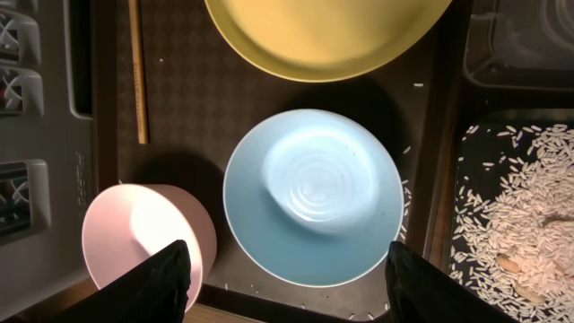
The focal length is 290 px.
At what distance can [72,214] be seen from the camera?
0.877ft

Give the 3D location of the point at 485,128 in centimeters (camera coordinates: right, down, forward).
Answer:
(13.8, -2.2, 19.7)

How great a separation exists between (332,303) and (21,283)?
255 mm

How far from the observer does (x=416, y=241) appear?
220 millimetres

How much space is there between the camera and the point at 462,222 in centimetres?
21.0

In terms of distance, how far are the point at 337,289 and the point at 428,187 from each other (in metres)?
0.112

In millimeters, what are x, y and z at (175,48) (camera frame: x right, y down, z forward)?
(-95, -98, 253)

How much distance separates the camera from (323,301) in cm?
24.9

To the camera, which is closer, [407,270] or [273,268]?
[407,270]

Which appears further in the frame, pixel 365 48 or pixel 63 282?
pixel 63 282

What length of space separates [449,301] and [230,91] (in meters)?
0.219

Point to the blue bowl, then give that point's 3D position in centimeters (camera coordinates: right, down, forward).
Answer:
(314, 192), at (2.4, 2.6, 23.6)

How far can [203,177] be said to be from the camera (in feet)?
0.865

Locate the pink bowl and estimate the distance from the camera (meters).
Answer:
(135, 234), 0.291 meters

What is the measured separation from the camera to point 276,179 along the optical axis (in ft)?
0.797

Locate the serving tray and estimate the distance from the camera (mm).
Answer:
(198,108), 255 mm

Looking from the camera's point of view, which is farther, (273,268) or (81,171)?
(81,171)

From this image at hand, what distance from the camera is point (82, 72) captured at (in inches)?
10.19

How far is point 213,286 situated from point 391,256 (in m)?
0.232

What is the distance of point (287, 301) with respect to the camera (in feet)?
0.846
